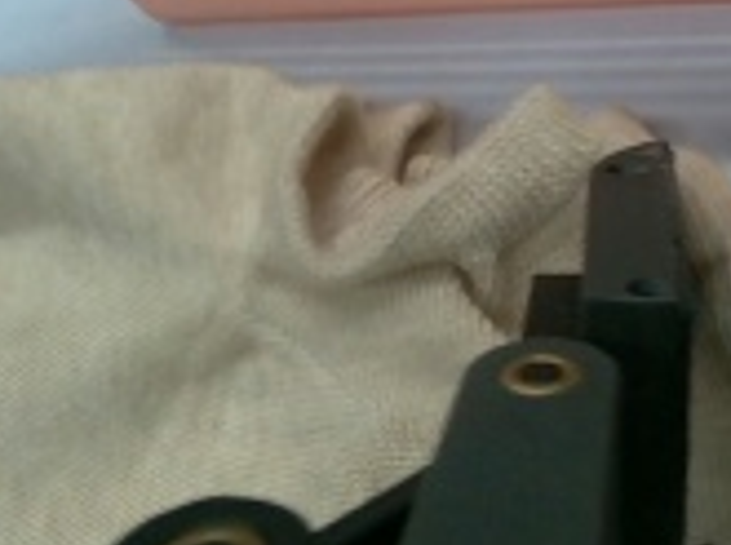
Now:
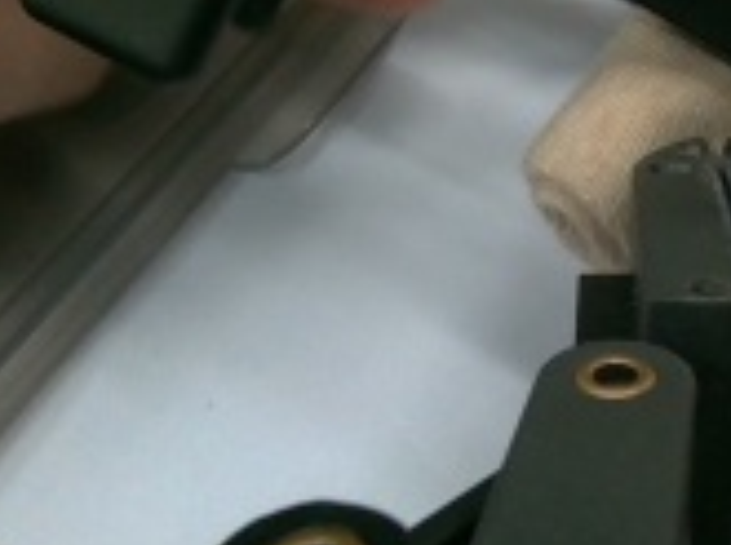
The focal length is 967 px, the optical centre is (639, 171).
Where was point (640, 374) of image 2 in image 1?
on the gripper
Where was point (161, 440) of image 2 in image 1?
out of view
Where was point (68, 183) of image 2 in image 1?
out of view
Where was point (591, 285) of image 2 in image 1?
on the gripper
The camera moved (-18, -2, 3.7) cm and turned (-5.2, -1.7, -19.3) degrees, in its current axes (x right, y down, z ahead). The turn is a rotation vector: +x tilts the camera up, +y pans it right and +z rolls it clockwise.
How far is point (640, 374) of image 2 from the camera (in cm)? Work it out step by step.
In image 1: it moves with the camera, so can't triangulate
Depth ~ 6.6 cm
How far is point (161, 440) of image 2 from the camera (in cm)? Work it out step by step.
In image 1: out of view, so can't triangulate
Depth ~ 12.0 cm
